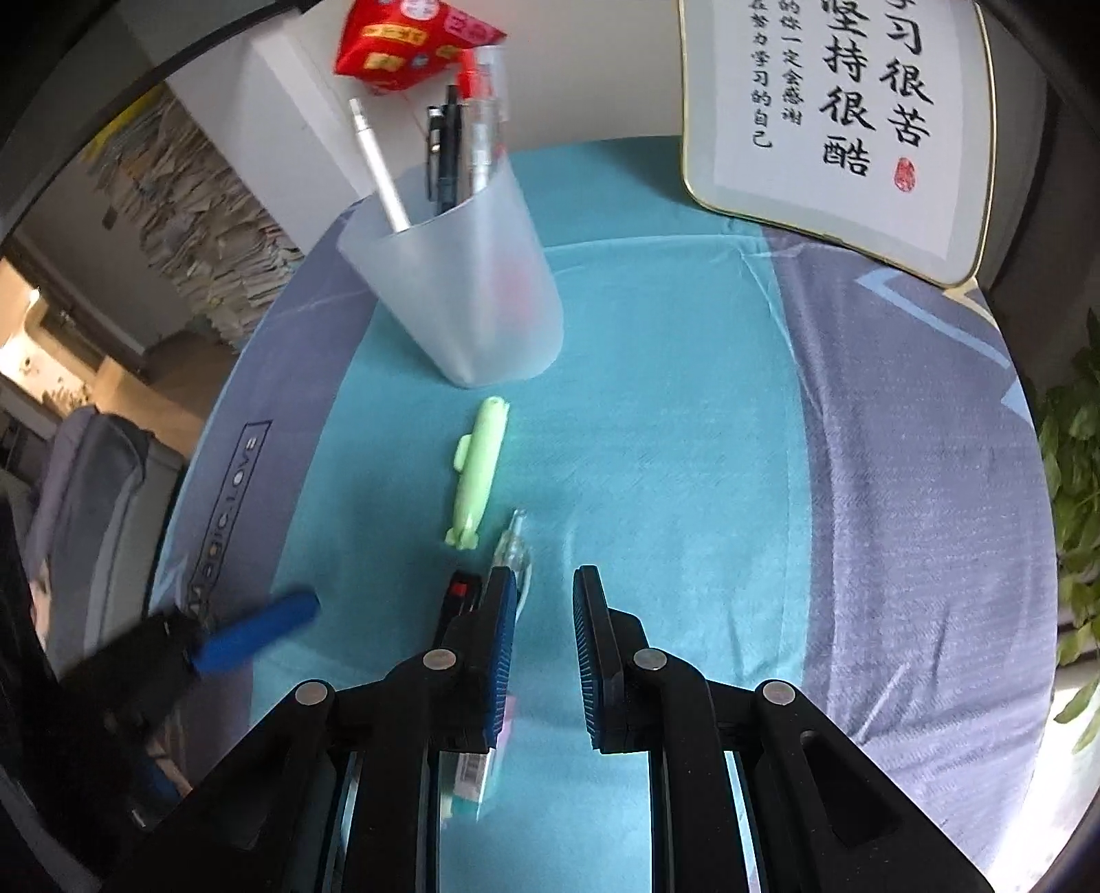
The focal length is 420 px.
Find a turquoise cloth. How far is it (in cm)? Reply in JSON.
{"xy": [674, 411], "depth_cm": 16.8}
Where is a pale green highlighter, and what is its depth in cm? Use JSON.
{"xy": [477, 473], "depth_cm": 17.0}
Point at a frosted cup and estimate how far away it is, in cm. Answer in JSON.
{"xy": [453, 289], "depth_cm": 14.3}
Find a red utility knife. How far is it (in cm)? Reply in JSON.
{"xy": [460, 590], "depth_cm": 15.2}
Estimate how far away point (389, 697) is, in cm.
6.4
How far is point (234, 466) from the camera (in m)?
0.247
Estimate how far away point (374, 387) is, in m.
0.228
